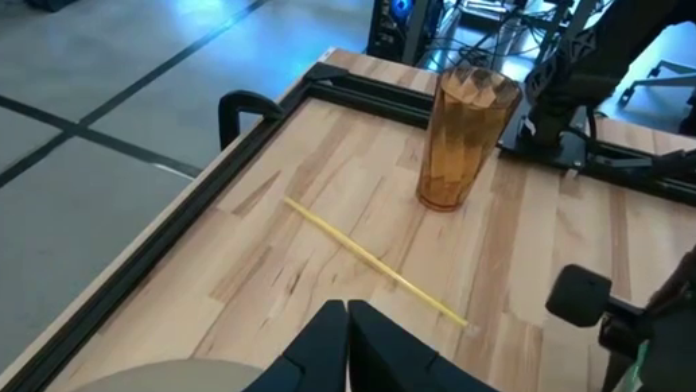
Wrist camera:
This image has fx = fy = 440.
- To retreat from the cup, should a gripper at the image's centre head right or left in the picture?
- Left.
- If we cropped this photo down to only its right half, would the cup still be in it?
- Yes.
